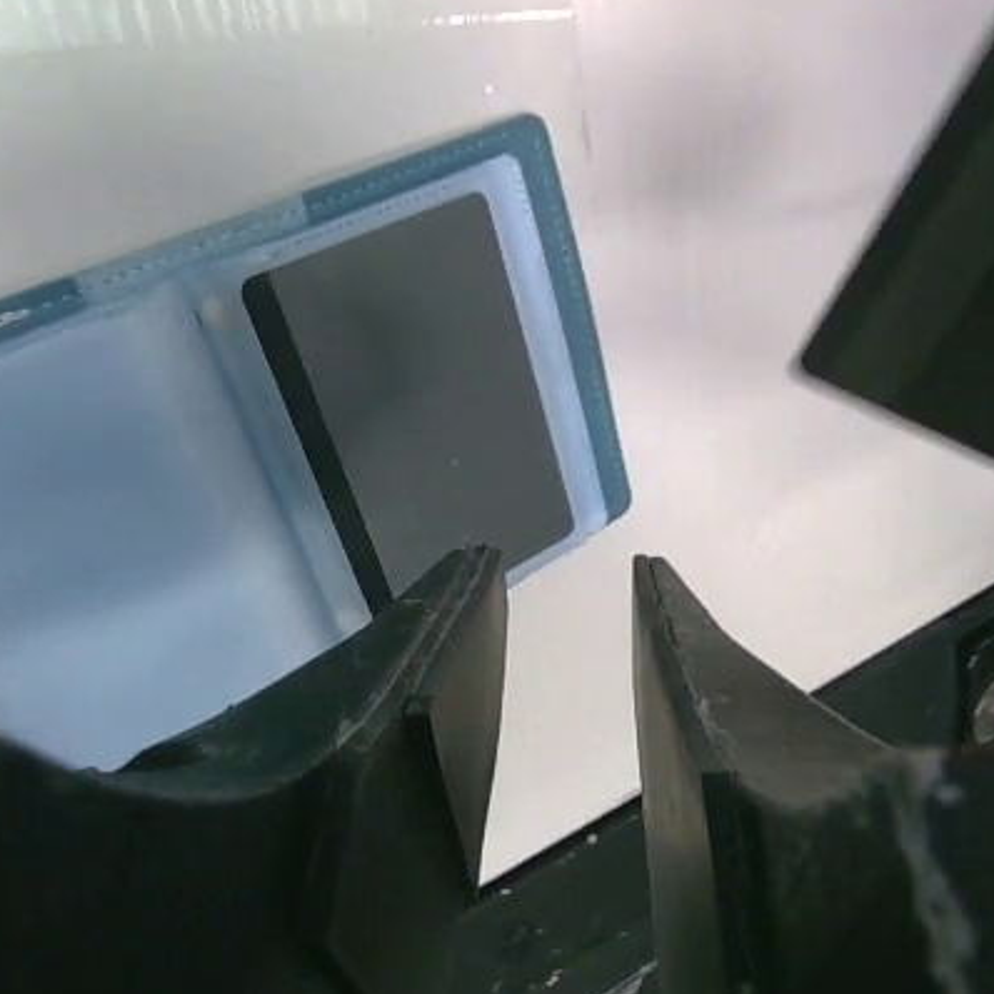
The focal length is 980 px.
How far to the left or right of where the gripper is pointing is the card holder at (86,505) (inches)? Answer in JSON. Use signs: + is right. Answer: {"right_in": -3.4}
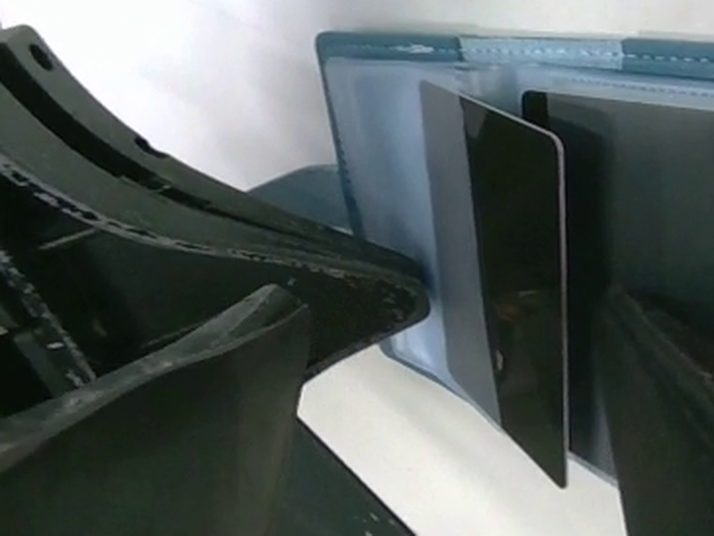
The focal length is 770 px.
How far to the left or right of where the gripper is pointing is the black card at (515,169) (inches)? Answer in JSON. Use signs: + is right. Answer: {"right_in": 0.5}
